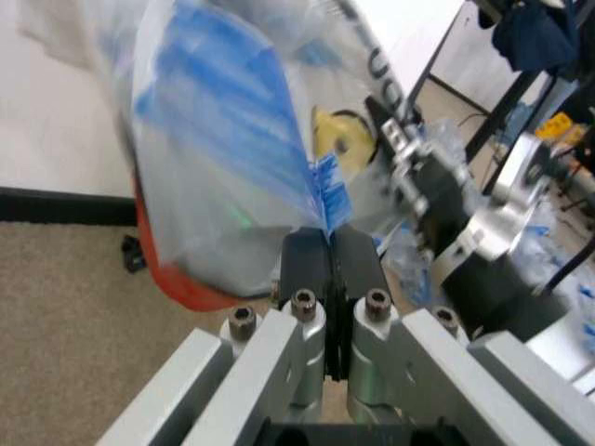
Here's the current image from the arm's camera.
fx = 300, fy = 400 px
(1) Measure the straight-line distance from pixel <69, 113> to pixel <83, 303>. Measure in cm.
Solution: 21.2 cm
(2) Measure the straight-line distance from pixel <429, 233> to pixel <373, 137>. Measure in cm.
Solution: 8.4 cm
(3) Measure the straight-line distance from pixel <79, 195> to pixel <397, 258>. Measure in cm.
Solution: 77.8 cm
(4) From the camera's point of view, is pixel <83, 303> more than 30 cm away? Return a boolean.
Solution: true
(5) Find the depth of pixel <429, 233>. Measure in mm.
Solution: 223 mm
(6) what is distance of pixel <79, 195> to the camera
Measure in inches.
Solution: 19.4 in
